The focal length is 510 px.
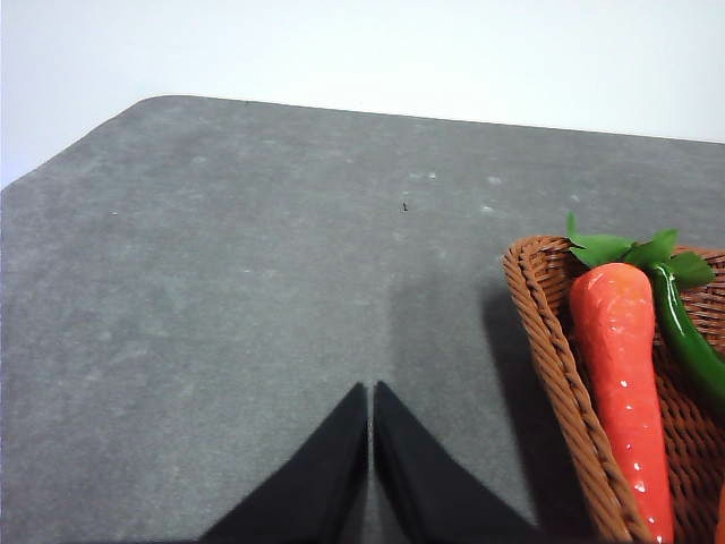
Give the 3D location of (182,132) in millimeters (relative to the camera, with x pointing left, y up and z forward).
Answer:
(226, 162, 602)

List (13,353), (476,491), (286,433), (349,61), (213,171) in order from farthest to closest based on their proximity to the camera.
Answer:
(349,61), (213,171), (13,353), (286,433), (476,491)

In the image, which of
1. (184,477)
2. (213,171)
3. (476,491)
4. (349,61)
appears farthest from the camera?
(349,61)

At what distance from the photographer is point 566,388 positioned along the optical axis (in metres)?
0.206

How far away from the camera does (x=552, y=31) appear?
0.653 metres

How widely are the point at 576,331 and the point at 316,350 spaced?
149 millimetres

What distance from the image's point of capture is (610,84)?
0.689 metres

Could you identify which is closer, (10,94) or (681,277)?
(681,277)

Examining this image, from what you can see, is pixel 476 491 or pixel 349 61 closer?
pixel 476 491

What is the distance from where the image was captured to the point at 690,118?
28.08 inches

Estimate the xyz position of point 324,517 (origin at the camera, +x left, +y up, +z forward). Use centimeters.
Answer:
(0.7, -3.4, 7.2)

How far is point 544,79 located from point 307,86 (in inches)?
12.48

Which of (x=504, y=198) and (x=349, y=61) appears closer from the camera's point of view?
(x=504, y=198)

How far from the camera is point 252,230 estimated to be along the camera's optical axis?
1.389ft

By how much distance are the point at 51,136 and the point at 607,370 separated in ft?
2.646

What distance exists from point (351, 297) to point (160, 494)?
17.3cm

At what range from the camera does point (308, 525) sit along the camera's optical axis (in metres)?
0.070

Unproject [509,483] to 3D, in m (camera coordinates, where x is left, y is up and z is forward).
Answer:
(-0.062, -0.100, 0.244)

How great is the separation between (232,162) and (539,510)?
0.435 m

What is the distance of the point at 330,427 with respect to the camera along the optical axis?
0.102 metres

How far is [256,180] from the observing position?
1.654ft

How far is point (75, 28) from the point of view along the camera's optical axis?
66.7 cm

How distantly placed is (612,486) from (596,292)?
12.1cm
